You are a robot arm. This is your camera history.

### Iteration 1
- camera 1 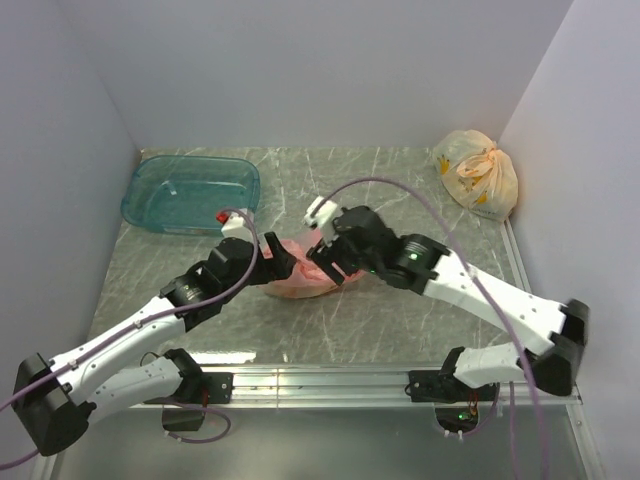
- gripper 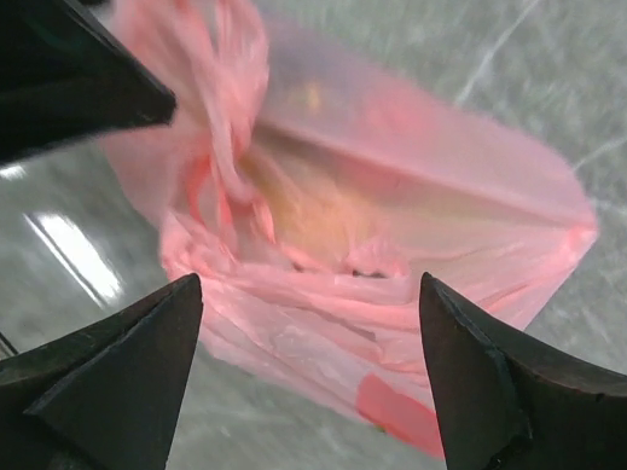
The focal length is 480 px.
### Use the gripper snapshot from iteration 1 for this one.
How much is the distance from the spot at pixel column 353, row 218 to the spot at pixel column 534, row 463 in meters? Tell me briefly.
Around 0.312 meters.

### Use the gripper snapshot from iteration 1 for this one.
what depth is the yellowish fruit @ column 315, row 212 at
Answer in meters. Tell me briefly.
Somewhere near 0.370 meters.


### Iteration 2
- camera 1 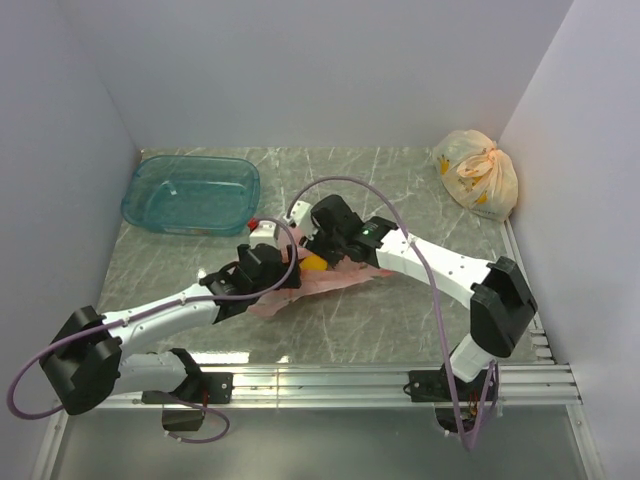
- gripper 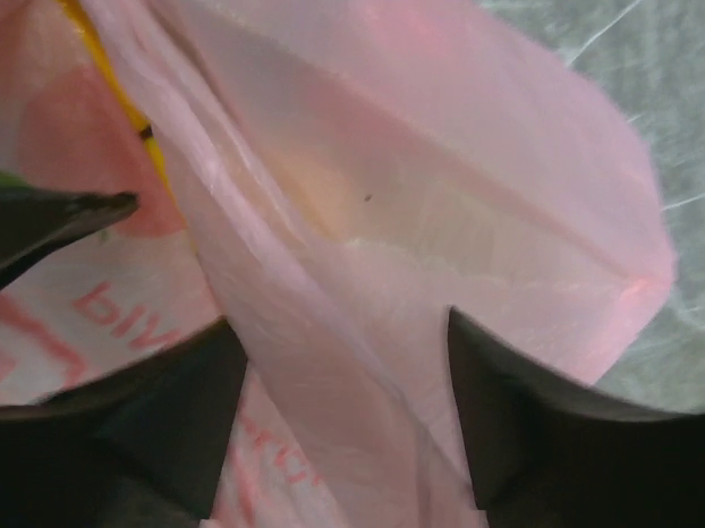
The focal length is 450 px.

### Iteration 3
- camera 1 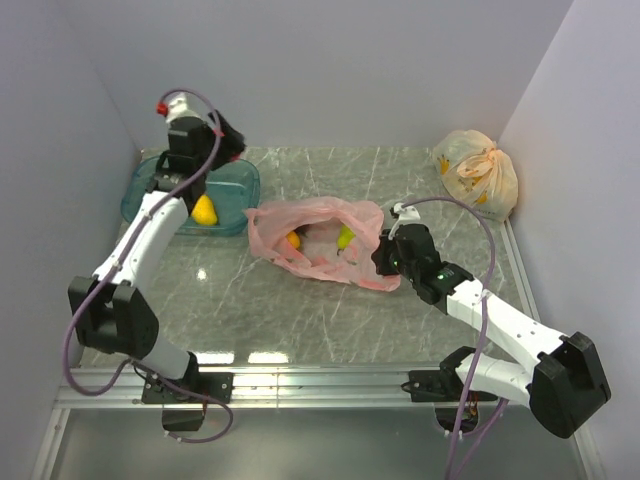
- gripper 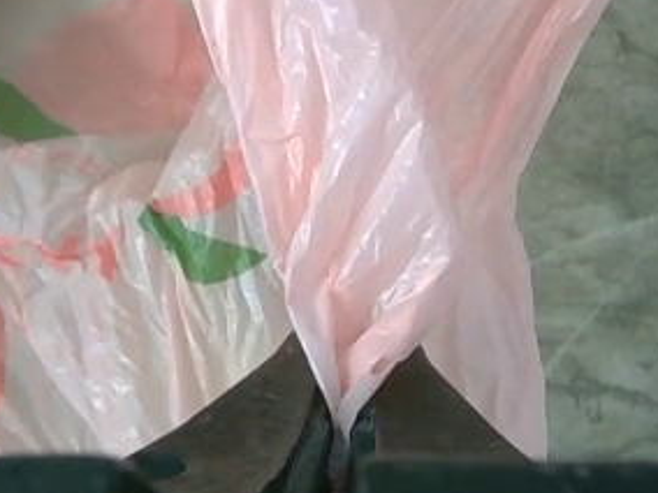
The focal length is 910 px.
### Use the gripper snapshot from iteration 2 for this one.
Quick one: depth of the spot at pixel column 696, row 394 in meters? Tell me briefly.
0.392 meters or so.

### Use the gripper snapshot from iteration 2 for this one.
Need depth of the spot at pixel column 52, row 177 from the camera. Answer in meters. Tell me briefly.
Roughly 0.172 meters from the viewpoint.

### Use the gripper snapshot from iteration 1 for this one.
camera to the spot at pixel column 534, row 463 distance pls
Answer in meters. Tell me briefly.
About 0.068 meters.

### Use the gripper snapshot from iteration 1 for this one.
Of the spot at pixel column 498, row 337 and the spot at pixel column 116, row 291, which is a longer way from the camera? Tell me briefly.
The spot at pixel column 116, row 291, it's more distant.

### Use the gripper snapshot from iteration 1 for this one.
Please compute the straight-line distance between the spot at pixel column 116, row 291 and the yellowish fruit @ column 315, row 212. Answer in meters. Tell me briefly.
Around 0.163 meters.

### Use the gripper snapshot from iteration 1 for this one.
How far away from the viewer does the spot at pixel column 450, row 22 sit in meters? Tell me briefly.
Around 0.418 meters.

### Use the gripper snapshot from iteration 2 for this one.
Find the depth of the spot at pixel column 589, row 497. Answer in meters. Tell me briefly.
It's roughly 0.057 meters from the lens.

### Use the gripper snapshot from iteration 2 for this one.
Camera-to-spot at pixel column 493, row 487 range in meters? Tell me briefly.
The depth is 0.090 meters.

